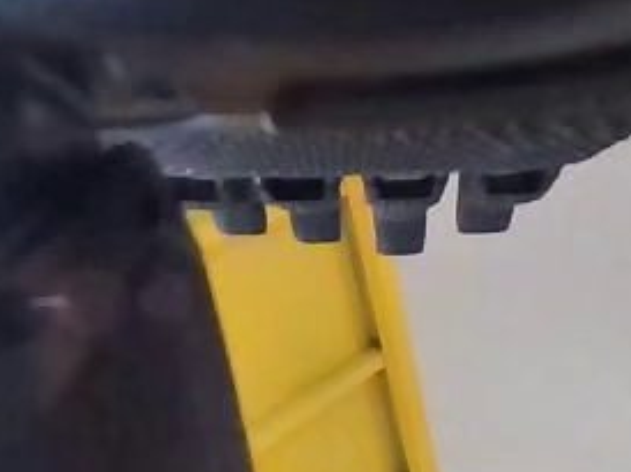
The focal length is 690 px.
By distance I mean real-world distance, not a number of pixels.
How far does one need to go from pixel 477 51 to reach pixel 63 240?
0.034 m

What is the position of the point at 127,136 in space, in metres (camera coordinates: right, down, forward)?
(-0.014, -0.007, 0.051)

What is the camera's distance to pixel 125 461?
52 millimetres

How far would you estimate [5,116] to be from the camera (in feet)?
0.150

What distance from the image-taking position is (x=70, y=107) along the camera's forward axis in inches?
1.89

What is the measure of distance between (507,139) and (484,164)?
0.010 metres

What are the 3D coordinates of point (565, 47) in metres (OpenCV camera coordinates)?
(0.019, -0.015, 0.056)

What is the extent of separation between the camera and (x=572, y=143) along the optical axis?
0.218 ft

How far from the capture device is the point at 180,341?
0.051m

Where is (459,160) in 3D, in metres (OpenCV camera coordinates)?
(0.015, -0.008, 0.074)

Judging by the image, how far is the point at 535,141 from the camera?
66 millimetres

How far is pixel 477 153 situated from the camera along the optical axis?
0.071 metres

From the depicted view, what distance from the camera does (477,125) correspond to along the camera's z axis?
0.201 ft

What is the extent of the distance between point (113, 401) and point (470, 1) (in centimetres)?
4.0

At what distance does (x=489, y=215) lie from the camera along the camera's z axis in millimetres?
174
